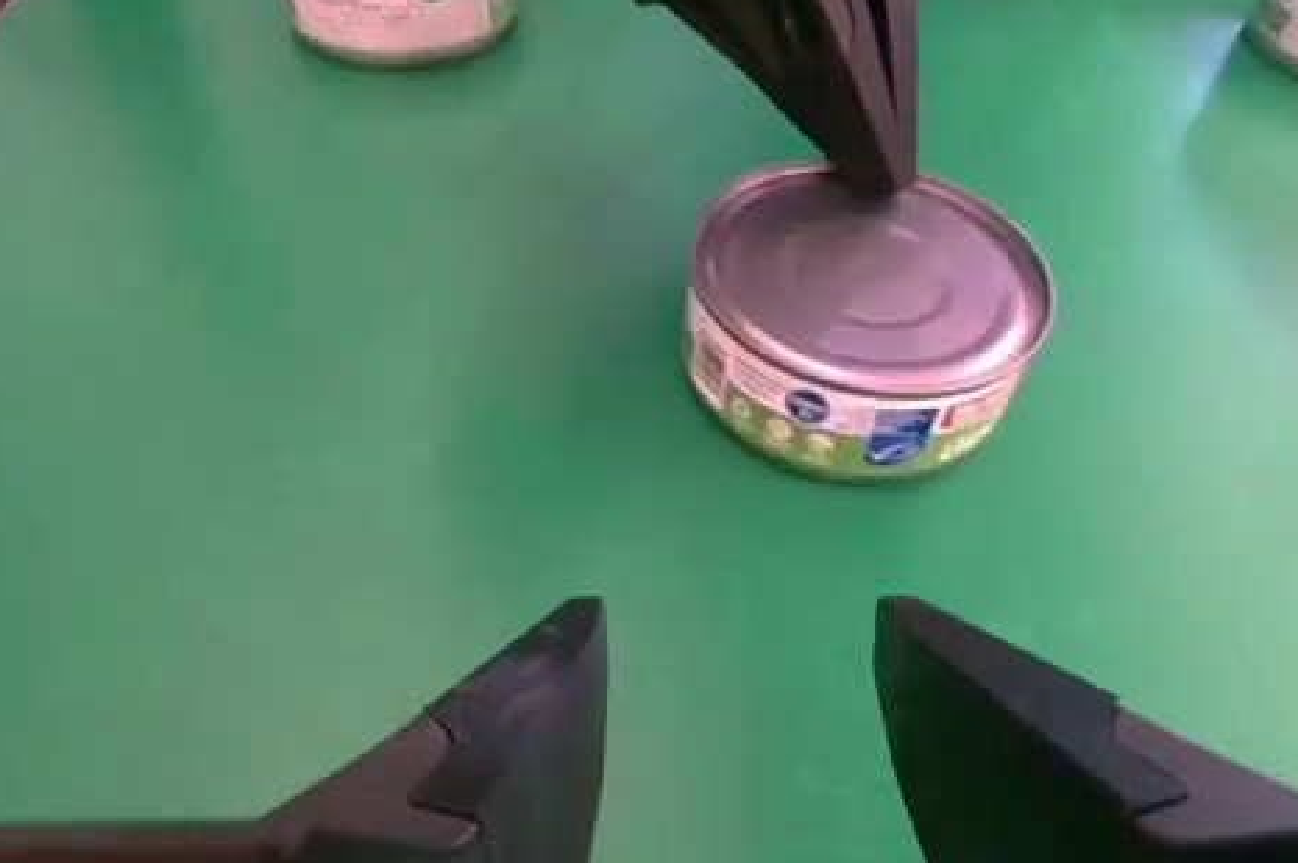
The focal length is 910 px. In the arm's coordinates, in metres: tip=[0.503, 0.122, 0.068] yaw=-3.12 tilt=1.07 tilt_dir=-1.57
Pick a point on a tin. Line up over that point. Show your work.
Tin: pixel (867, 315)
Going straight down, the gripper lands at: (709, 829)
Error right in the picture ≈ 0.037 m
Error up in the picture ≈ 0.106 m
Picture right, in the arm's axes = (cos(yaw), sin(yaw)) = (cos(-3.12), sin(-3.12)) = (-1.000, -0.022)
Picture up, in the arm's axes = (-sin(yaw), cos(yaw)) = (0.022, -1.000)
Move = error right × picture right + error up × picture up = 0.037 × (-1.000, -0.022) + 0.106 × (0.022, -1.000) = (-0.035, -0.107) m
Goal = tip + move = (0.503, 0.122) + (-0.035, -0.107) = (0.468, 0.015) m
Distance to move = √((-0.035)² + (-0.107)²) = 0.113 m
Already lined up (within 0.02 m)? 0.113 ≥ 0.02, so no
